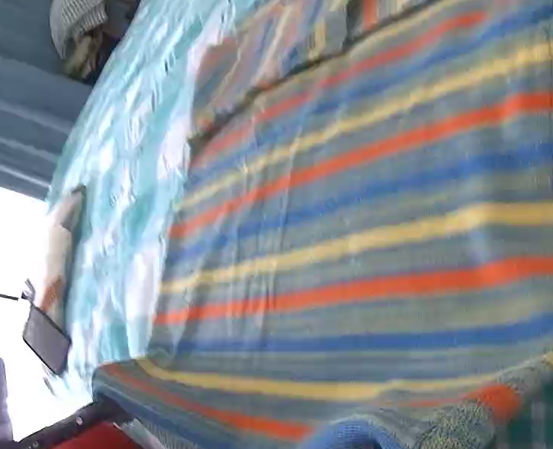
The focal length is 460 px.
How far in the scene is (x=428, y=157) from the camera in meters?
0.219

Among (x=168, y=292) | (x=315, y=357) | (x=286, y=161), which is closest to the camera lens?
(x=315, y=357)

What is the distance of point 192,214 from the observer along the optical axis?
0.421m

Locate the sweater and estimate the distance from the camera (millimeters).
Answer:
(384, 210), 232 millimeters

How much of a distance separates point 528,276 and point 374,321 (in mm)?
81

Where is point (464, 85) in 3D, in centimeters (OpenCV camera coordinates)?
(9.0, -7.5, 21.7)

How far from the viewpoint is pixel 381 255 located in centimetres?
22.2

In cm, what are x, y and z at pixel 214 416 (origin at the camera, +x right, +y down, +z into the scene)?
(-4.3, 11.5, 26.9)

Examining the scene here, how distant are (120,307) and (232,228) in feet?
0.911

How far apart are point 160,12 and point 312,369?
1237mm

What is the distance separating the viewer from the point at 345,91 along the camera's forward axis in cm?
30.2

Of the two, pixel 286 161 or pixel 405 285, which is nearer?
pixel 405 285

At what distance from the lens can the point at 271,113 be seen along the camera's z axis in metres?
0.370

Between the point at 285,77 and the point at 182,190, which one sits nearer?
the point at 285,77

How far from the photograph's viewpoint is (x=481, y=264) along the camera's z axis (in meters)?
0.174

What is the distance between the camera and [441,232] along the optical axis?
197 millimetres

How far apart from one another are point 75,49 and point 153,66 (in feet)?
6.196

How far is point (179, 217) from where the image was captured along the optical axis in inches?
17.37
